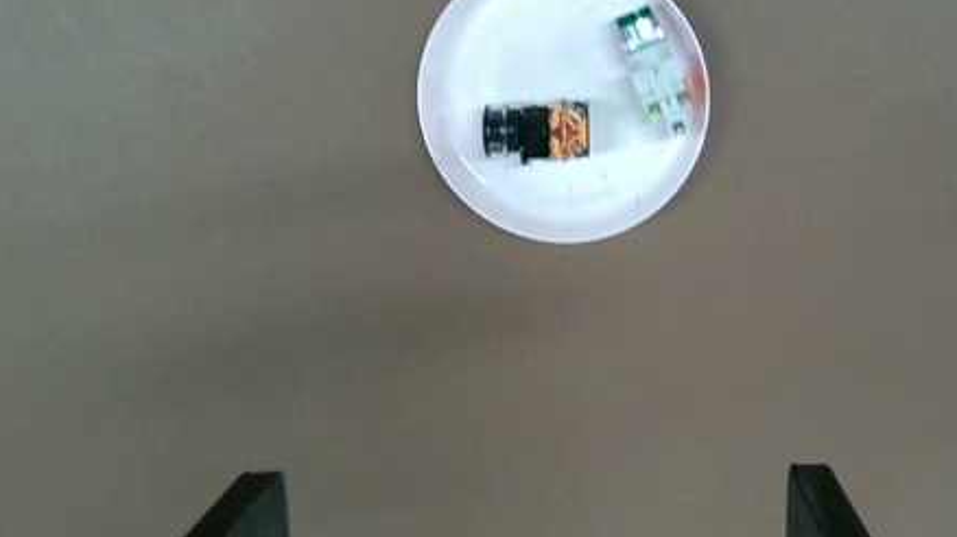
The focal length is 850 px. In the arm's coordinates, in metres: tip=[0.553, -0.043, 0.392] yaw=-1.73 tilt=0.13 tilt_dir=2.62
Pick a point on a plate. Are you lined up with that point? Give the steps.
Plate: pixel (529, 36)
Spot straight below the gripper: (608, 135)
Gap right in the picture ≈ -0.050 m
Gap up in the picture ≈ 0.066 m
Picture right, in the arm's axes = (cos(yaw), sin(yaw)) = (cos(-1.73), sin(-1.73)) = (-0.159, -0.987)
Picture up, in the arm's axes = (-sin(yaw), cos(yaw)) = (0.987, -0.159)
Move = gap right · picture right + gap up · picture up = -0.050 · (-0.159, -0.987) + 0.066 · (0.987, -0.159) = (0.073, 0.039) m
Goal = tip + move = (0.553, -0.043) + (0.073, 0.039) = (0.626, -0.004) m
Distance to move = √(0.073² + 0.039²) = 0.083 m
Lined up (within 0.02 m)? 0.083 ≥ 0.02, so no
